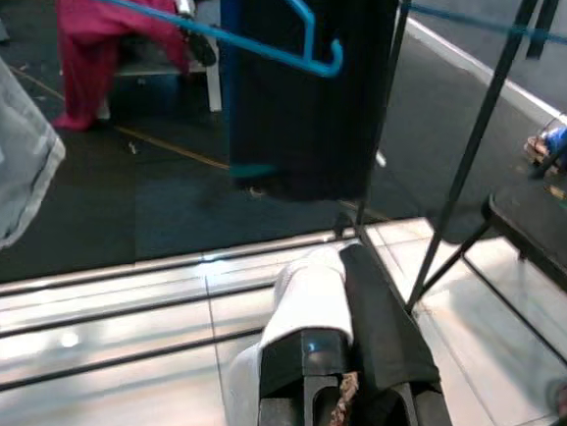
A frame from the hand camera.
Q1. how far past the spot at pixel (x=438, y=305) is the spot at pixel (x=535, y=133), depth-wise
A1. By about 710 millimeters.

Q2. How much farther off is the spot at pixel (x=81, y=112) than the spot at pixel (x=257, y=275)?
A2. The spot at pixel (x=81, y=112) sits 355 millimeters further back.

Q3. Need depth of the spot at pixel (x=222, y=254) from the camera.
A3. It's 1101 millimeters away.

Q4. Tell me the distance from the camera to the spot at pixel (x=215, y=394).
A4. Roughly 829 millimeters from the viewpoint.

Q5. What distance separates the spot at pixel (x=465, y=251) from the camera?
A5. About 905 millimeters.

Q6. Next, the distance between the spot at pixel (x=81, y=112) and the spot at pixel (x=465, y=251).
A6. About 1317 millimeters.

